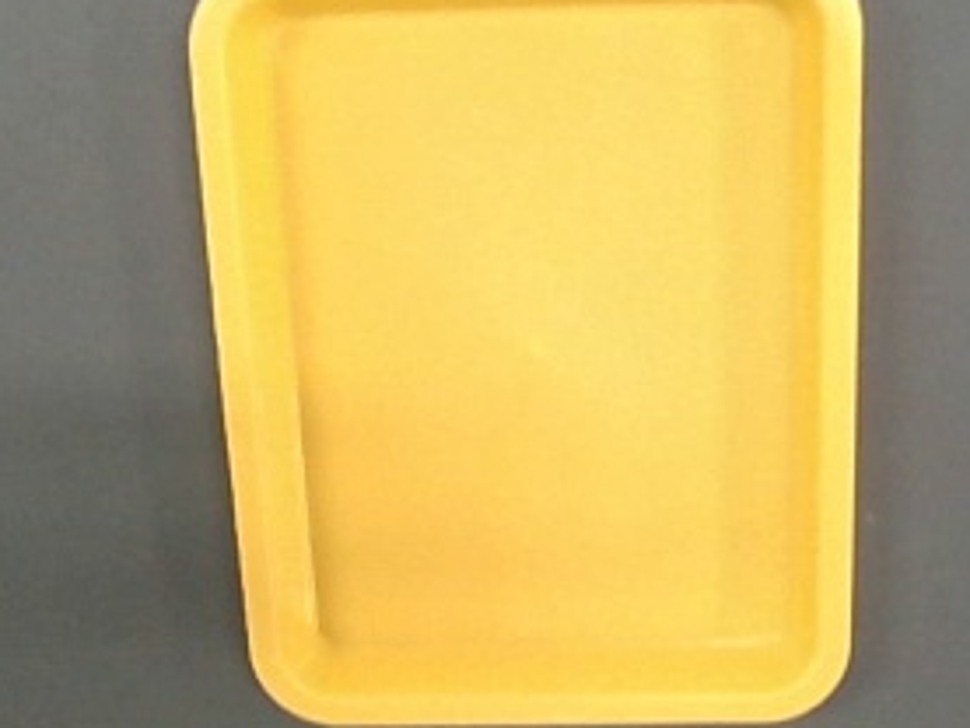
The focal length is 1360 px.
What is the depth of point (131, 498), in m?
0.620
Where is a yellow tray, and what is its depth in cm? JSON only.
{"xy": [534, 190], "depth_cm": 57.1}
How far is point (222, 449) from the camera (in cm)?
61.2
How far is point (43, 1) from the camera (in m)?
0.567
